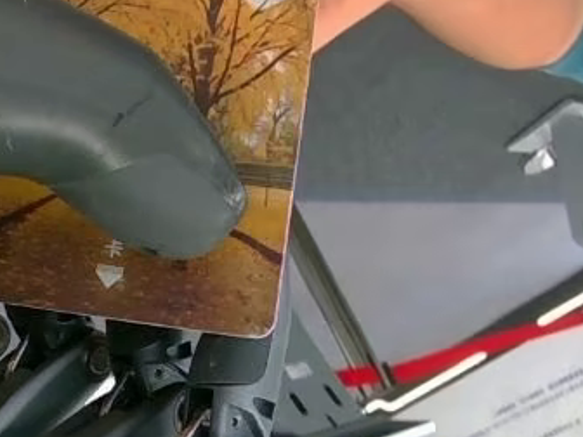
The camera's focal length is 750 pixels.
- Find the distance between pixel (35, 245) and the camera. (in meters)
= 0.12
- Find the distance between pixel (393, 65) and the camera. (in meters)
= 2.35
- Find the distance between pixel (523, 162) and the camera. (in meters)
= 3.38
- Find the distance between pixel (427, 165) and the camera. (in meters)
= 2.98
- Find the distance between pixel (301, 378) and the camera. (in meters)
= 1.31
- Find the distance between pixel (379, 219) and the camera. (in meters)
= 3.10
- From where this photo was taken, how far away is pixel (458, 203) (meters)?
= 3.36
